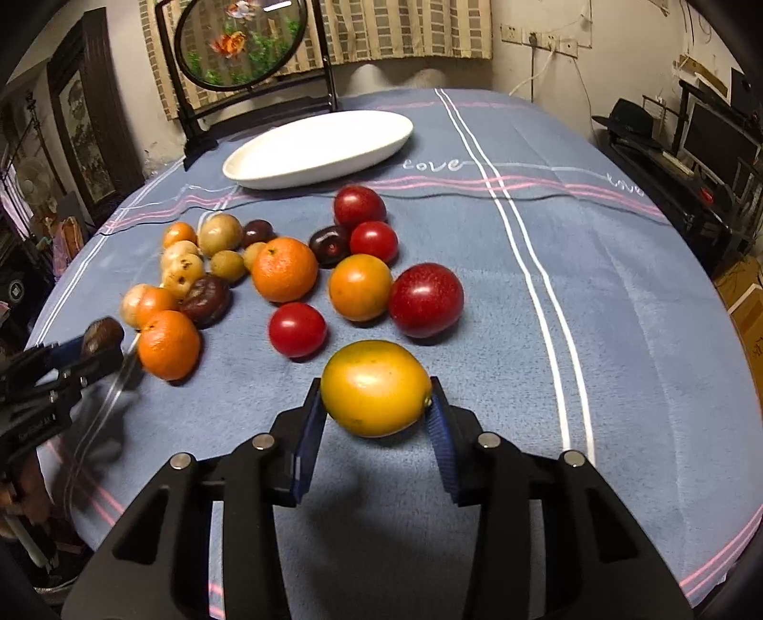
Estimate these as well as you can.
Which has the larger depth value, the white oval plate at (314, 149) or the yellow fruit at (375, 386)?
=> The white oval plate is more distant.
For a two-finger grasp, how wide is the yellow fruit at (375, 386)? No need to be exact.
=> The yellow fruit at (375, 386): about 4cm.
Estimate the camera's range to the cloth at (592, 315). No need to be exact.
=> Roughly 15cm.
